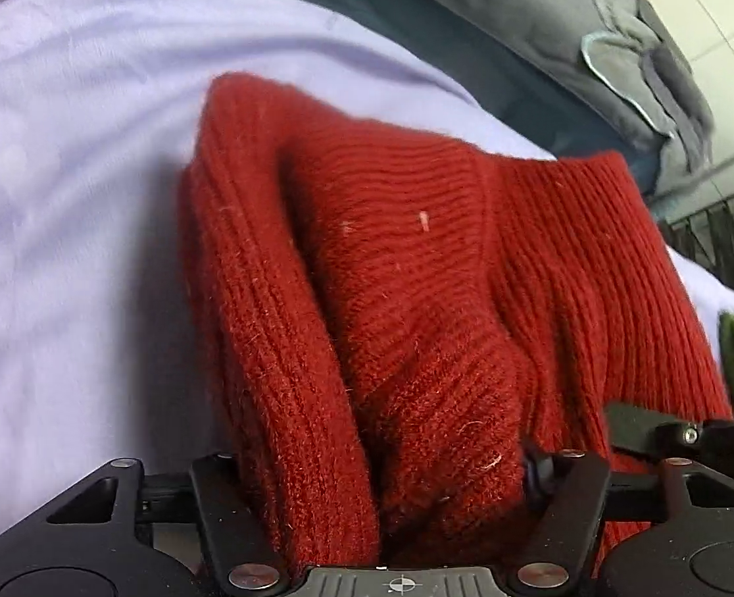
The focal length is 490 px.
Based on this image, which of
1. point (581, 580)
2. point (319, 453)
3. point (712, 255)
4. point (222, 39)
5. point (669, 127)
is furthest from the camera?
point (712, 255)

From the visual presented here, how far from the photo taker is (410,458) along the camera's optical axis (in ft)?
0.339

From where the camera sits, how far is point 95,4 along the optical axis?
0.189 meters

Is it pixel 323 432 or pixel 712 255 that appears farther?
pixel 712 255

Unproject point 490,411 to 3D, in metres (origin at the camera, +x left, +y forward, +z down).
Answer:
(-0.028, 0.107, 0.026)

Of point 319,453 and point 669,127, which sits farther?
point 669,127

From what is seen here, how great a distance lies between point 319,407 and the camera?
0.097 m

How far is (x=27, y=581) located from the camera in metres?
0.049

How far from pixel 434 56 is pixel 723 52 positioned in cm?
99.7

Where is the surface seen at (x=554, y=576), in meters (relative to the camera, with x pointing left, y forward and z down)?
(-0.026, 0.058, 0.039)

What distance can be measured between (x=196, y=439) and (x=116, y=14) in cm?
20.5

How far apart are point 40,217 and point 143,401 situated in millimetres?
80

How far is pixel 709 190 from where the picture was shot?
51.37 inches

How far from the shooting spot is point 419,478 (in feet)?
0.337

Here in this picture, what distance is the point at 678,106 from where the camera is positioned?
642mm

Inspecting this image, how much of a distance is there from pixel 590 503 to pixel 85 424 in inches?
6.00

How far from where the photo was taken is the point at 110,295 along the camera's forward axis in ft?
0.541

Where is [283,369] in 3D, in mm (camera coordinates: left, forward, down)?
(17, 97, 14)

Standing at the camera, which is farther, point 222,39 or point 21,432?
point 222,39

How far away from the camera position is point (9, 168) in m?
0.152

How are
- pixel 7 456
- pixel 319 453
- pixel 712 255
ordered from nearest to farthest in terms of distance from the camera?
pixel 319 453, pixel 7 456, pixel 712 255

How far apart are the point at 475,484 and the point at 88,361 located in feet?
0.437

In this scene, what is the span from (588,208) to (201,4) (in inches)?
8.85
